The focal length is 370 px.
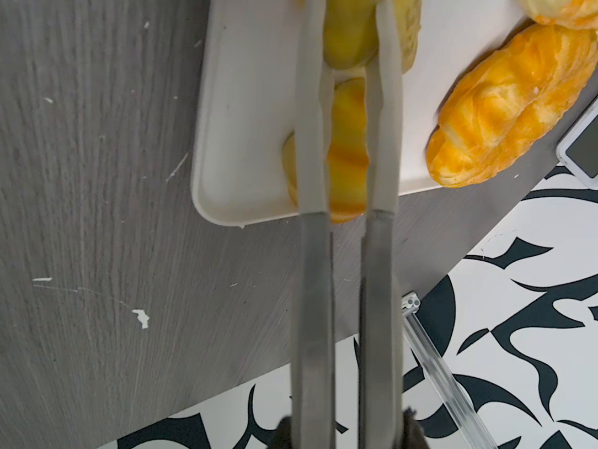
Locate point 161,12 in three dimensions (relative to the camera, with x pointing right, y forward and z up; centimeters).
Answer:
(-5.0, 14.6, 7.4)

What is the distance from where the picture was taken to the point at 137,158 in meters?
0.191

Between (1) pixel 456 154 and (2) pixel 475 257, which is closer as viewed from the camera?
(1) pixel 456 154

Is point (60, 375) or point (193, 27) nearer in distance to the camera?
point (193, 27)

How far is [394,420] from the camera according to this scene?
2.86 inches

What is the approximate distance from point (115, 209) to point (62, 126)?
55 mm

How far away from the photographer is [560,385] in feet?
1.910

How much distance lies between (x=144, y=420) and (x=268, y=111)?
17.32 inches

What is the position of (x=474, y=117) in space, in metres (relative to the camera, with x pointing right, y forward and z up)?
(0.118, 0.234, 0.067)

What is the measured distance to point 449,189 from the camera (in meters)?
0.397

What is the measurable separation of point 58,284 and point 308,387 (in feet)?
0.686

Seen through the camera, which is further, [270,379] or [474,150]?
[270,379]

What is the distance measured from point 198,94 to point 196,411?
1.797 ft

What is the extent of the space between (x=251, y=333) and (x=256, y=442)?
0.260 meters

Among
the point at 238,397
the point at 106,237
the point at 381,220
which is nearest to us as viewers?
the point at 381,220

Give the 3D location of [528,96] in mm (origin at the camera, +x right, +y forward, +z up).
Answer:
(150, 224, 78)

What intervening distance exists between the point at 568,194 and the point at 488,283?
0.697 ft

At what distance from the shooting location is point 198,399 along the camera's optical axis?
0.534 meters

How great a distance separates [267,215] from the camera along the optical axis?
0.250 m

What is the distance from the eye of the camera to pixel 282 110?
20.2 cm

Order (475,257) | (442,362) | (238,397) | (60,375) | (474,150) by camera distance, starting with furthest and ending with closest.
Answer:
(442,362), (475,257), (238,397), (60,375), (474,150)

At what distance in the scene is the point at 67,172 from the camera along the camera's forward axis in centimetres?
18.1

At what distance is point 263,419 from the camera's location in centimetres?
62.5
